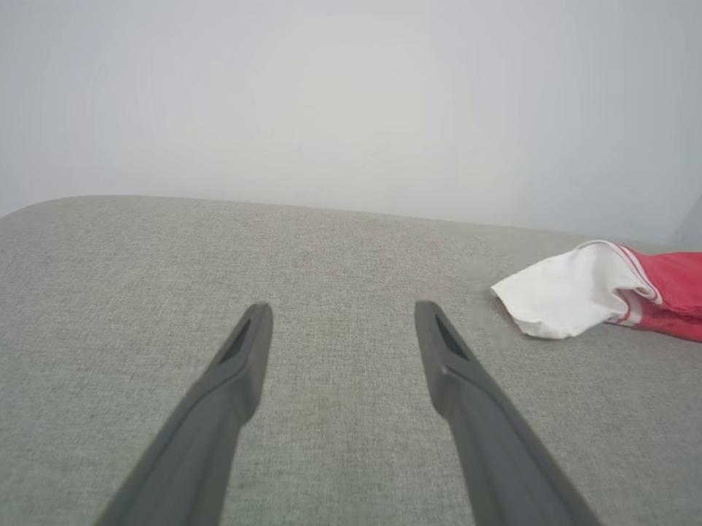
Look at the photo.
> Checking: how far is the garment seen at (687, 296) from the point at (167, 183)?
Around 624 millimetres
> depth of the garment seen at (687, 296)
Around 255 millimetres
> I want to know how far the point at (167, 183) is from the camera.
Around 549 millimetres
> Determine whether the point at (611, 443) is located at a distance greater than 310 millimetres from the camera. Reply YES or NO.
NO
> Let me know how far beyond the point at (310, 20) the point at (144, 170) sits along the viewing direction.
Around 97 millimetres
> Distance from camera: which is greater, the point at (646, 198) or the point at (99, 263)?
The point at (646, 198)
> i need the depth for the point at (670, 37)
Around 470 millimetres
